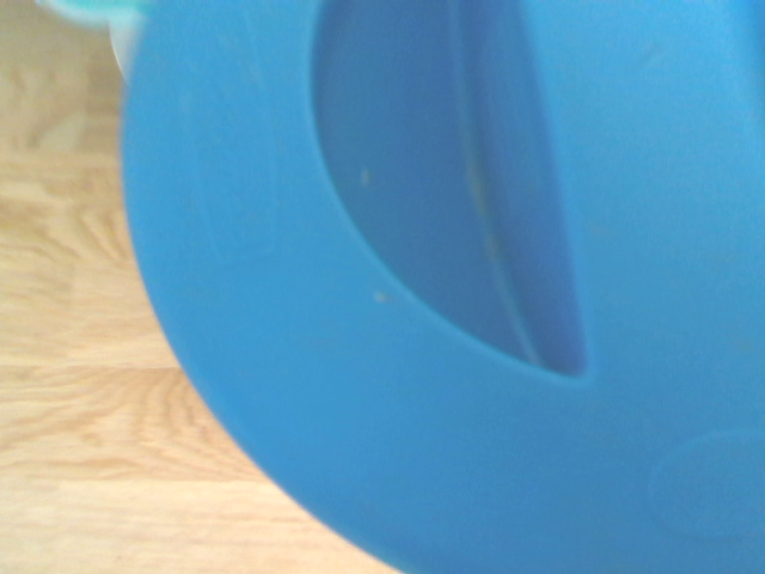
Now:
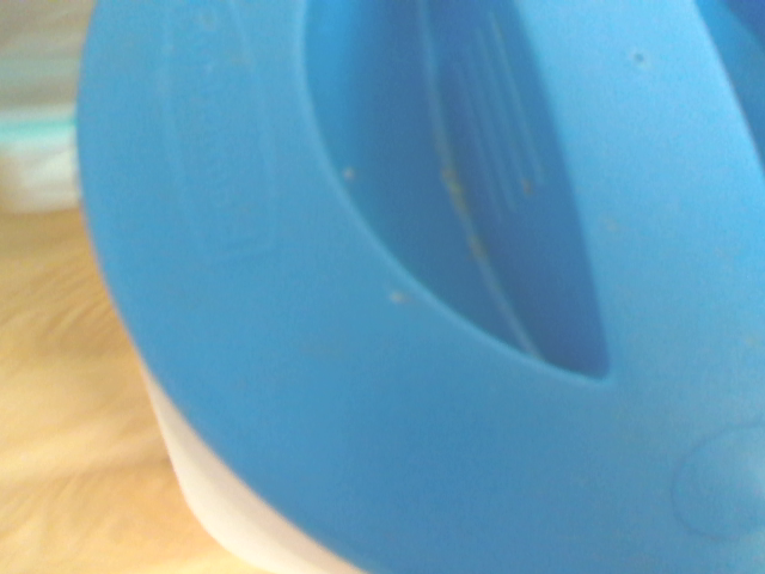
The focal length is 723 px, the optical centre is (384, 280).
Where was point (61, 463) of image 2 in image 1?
[160, 356]
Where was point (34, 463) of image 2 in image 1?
[134, 351]
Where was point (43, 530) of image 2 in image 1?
[134, 419]
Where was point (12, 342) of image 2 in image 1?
[128, 227]
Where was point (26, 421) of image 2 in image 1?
[132, 308]
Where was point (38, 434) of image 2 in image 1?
[142, 323]
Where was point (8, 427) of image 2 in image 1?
[115, 311]
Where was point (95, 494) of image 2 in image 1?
[188, 392]
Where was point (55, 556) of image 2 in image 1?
[142, 448]
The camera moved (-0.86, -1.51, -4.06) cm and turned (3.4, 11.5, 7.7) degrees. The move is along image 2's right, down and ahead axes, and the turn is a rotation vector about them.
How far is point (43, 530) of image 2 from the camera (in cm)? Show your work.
In image 1: (134, 419)
Lens distortion: small
Without the rotation = (134, 419) rotated by (-3.4, -11.5, -7.7) degrees = (-21, 526)
Parallax in x = -21 − 43 = -64 px
Pixels from centre = -21 − 384 = -405 px
Depth = (focal length × move right − pixels from centre × move ahead) ÷ parallax = (723 × (-0.86) − (-405) × (-4.06)) ÷ (-64) = (-621.78 − 1644.3) ÷ (-64) = -2266.08 ÷ (-64) = 35.4 cm
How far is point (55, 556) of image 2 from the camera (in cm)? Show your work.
In image 1: (142, 448)
Lens distortion: small
Without the rotation = (142, 448) rotated by (-3.4, -11.5, -7.7) degrees = (-8, 557)
Parallax in x = -8 − 55 = -63 px
Pixels from centre = -8 − 384 = -392 px
Depth = (focal length × move right − pixels from centre × move ahead) ÷ parallax = (723 × (-0.86) − (-392) × (-4.06)) ÷ (-63) = (-621.78 − 1591.52) ÷ (-63) = -2213.3 ÷ (-63) = 35.1 cm
